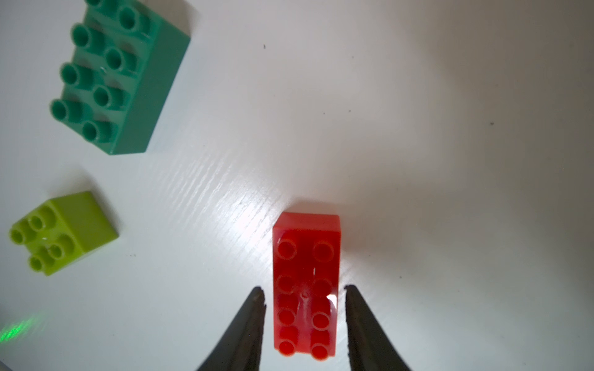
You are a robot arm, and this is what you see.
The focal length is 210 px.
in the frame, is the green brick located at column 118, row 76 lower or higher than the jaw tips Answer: higher
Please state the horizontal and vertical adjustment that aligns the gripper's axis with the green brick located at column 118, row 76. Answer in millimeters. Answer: left: 83 mm / up: 86 mm
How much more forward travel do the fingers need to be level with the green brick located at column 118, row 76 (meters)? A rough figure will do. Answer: 0.04 m
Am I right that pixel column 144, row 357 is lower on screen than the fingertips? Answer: yes
